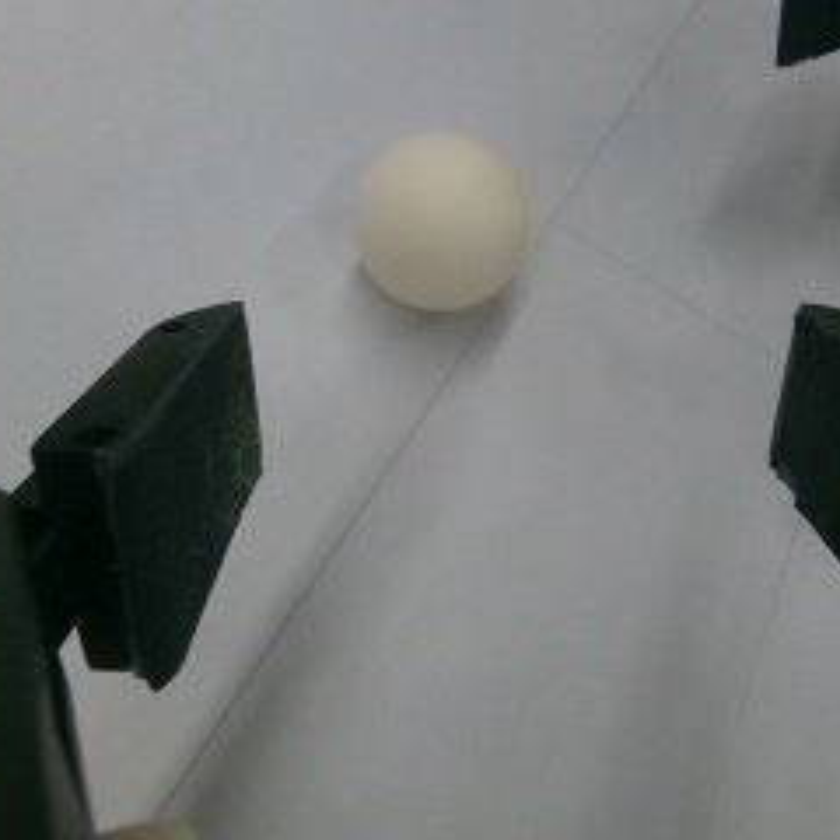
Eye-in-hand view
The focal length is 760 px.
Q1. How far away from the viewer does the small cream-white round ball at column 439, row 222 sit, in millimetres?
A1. Looks like 161 millimetres.

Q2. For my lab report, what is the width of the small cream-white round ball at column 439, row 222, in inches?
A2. 1.5 inches, roughly.

